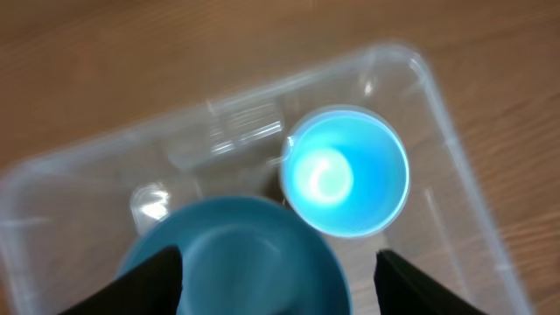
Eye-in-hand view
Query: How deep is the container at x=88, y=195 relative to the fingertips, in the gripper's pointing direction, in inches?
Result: 7.1
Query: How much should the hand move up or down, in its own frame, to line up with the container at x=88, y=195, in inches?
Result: 3.7 down
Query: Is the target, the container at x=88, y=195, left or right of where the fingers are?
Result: left
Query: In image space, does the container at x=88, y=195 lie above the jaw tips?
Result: yes
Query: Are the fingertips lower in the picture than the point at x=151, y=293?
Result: no
